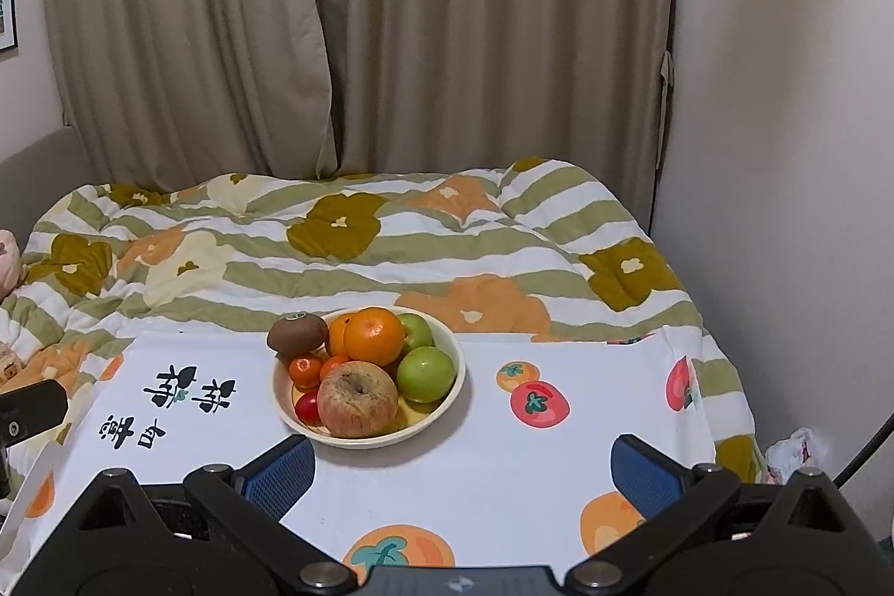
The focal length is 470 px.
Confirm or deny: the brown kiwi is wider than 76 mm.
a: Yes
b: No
b
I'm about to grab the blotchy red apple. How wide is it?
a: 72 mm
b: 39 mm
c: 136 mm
a
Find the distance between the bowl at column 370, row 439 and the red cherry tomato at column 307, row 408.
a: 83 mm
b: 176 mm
a
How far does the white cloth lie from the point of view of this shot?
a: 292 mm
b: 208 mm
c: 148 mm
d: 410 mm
d
